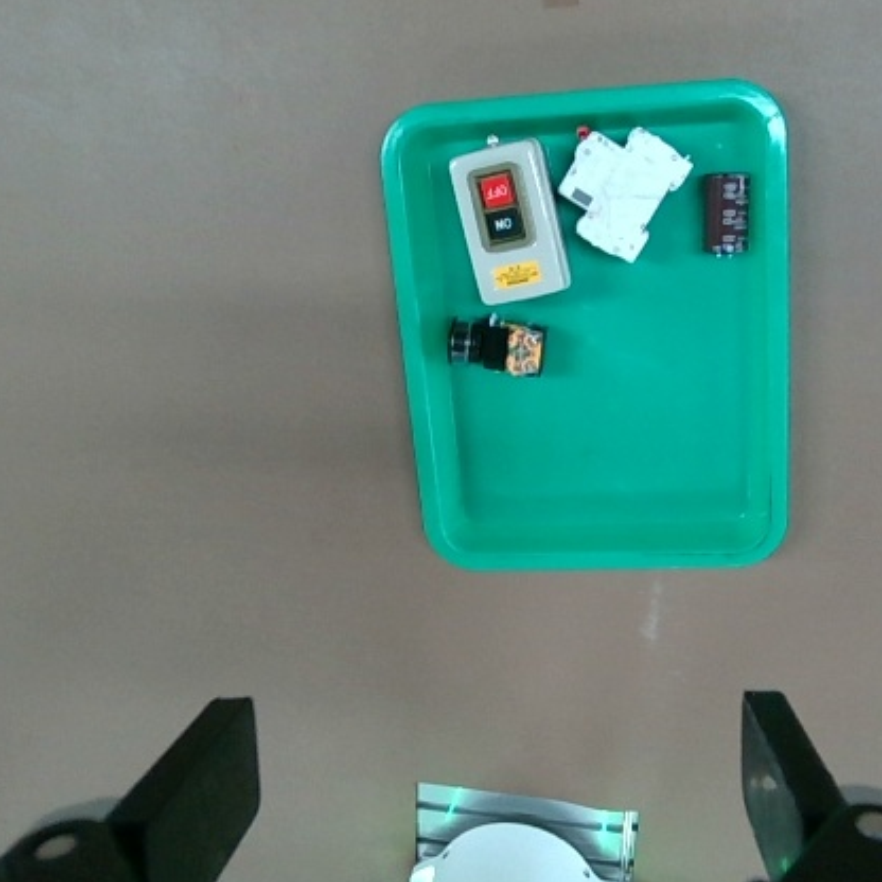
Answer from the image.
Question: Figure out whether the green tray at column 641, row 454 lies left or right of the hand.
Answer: Right

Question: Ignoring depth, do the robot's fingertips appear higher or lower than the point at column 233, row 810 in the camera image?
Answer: Higher

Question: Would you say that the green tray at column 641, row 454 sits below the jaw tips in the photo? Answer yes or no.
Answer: No

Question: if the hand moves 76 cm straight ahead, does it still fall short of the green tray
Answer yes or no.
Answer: No

